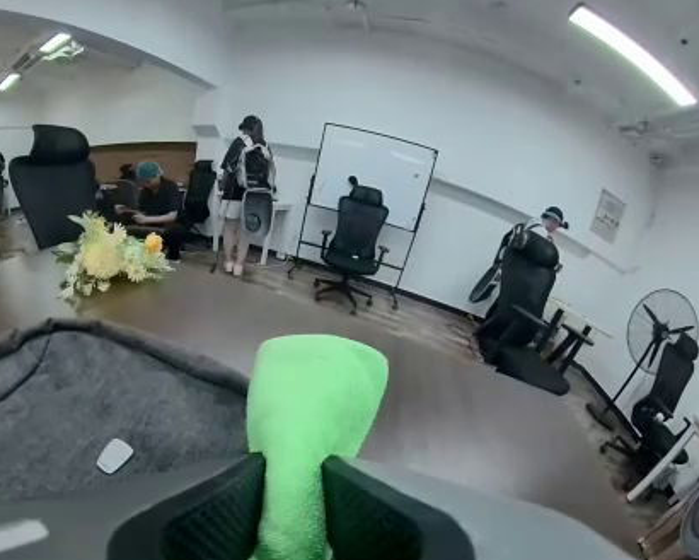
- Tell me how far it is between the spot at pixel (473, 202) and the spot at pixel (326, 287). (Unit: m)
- 1.942m
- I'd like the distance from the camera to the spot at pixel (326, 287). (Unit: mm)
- 2565mm
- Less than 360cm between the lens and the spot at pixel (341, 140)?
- yes
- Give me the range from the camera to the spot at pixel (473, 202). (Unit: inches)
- 115.3in
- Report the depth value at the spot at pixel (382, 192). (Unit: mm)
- 2762mm
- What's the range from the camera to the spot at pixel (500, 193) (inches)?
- 110.9in
